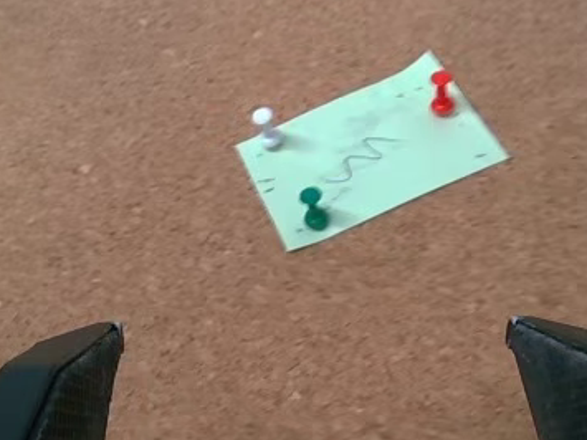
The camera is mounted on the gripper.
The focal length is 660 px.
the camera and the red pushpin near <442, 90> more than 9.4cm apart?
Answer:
yep
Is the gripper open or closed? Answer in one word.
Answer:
Open
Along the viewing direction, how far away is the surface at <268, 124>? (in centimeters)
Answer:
22.0
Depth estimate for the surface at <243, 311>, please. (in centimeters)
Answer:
19.6
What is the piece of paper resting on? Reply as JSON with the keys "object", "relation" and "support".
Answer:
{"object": "piece of paper", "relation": "on", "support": "brown speckled cork-like surface"}
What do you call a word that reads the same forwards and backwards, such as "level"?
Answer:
A word that reads the same in both directions is called a palindrome.
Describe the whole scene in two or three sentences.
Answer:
A pale green sheet of paper with a squiggly line and a few short marks lies on a brown, speckled, cork-like surface. Three pushpins, one white, one red and one dark green, stand on the paper. Two dark gripper fingers show at the lower left and lower right edges.
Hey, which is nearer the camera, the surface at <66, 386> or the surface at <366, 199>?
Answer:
surface at <66, 386>
